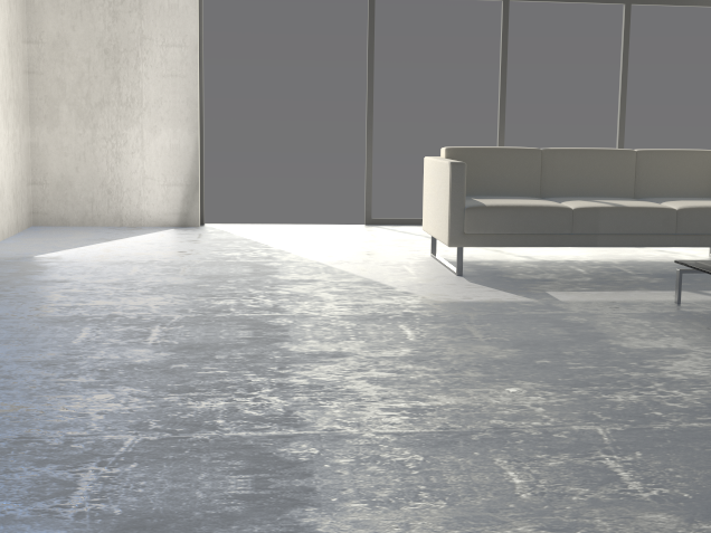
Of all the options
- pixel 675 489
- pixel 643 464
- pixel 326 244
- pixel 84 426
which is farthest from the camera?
pixel 326 244

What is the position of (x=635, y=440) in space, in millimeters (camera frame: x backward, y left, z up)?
(-2498, -707, -441)

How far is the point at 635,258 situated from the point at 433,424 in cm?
366

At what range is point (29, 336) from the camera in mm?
3591

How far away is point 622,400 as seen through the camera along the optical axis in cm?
286

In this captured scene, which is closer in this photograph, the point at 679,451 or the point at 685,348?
the point at 679,451

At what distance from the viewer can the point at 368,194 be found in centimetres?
760

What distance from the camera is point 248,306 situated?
4230 mm

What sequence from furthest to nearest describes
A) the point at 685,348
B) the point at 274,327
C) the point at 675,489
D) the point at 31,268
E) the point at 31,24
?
the point at 31,24, the point at 31,268, the point at 274,327, the point at 685,348, the point at 675,489

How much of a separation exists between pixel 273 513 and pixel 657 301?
2.95 metres

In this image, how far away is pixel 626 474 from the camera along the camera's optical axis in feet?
7.40

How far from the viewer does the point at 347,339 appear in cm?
363

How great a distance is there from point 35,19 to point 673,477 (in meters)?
6.05

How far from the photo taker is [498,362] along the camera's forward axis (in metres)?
3.30

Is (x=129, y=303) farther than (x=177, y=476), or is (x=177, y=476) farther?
(x=129, y=303)

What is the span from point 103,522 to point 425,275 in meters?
3.35

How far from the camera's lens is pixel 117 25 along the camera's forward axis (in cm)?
708

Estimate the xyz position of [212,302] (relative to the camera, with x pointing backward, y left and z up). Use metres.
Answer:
(-4.32, 0.62, -0.16)

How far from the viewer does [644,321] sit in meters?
4.03

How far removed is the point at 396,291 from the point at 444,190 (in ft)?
2.63

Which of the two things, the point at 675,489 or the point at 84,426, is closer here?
the point at 675,489

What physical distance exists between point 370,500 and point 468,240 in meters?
3.16

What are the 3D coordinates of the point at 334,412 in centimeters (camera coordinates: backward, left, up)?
(-271, 6, -40)
